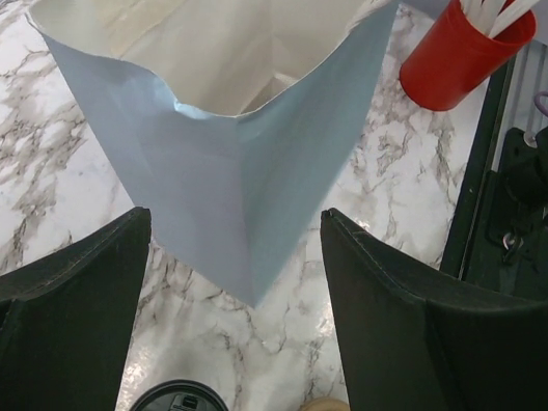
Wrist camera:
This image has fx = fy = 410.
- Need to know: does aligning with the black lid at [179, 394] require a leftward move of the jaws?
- yes
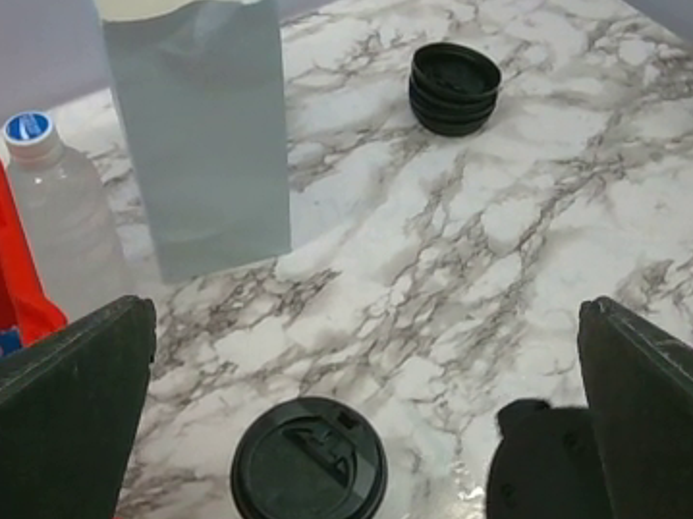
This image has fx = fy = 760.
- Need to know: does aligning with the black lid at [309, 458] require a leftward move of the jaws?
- yes
